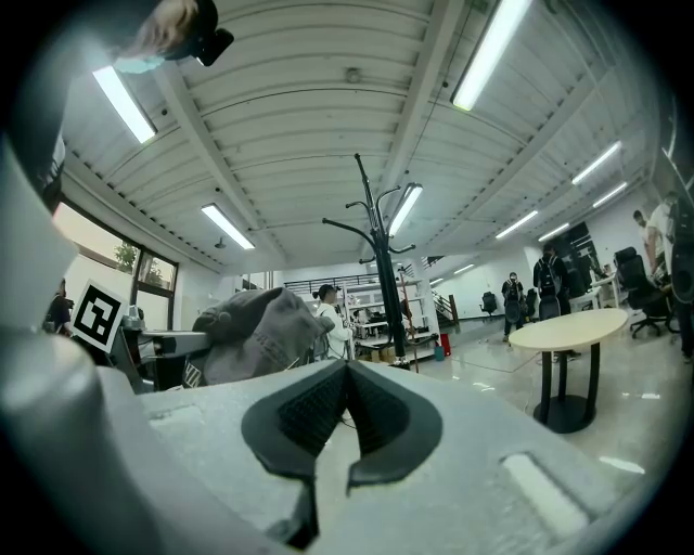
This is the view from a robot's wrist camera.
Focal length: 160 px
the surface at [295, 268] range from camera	380 cm
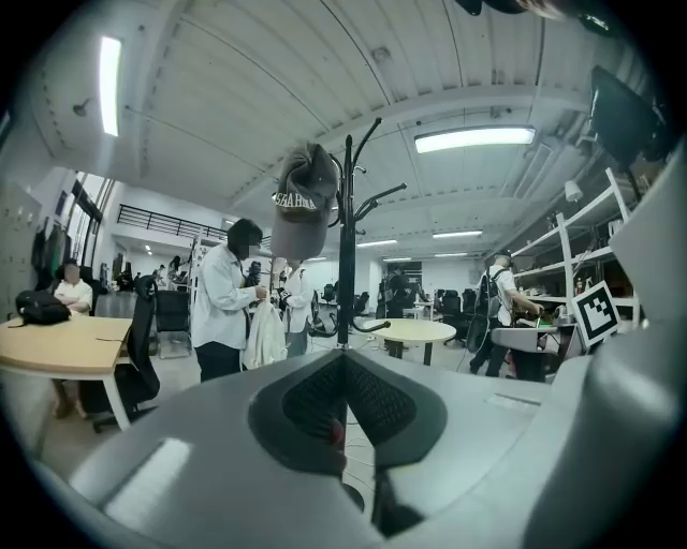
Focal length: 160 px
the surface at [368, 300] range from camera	528 cm
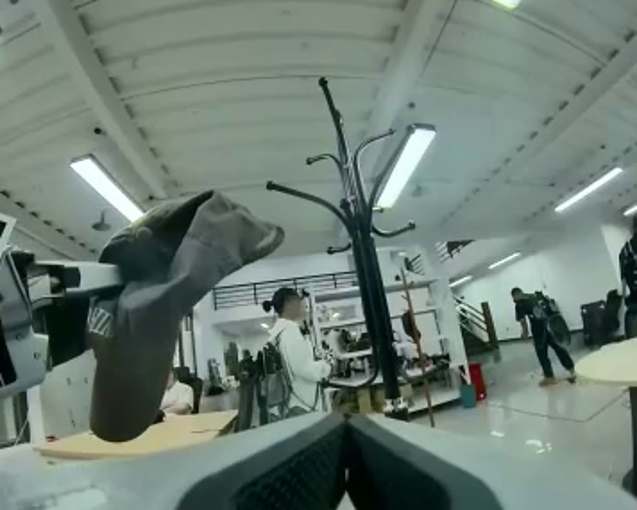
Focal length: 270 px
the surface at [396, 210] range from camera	371 cm
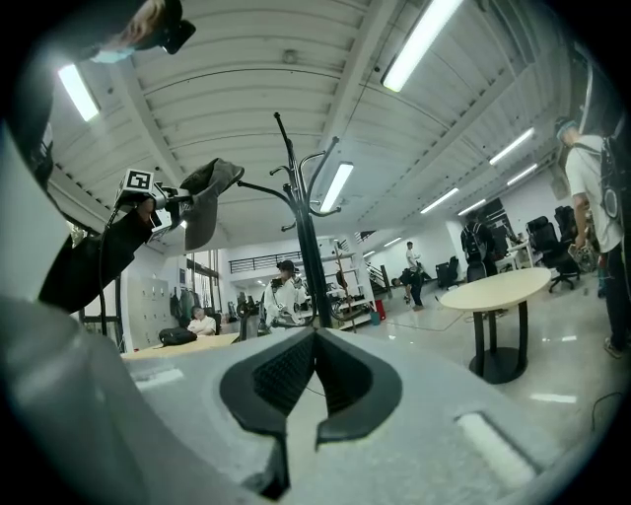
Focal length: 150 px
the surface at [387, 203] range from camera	347 cm
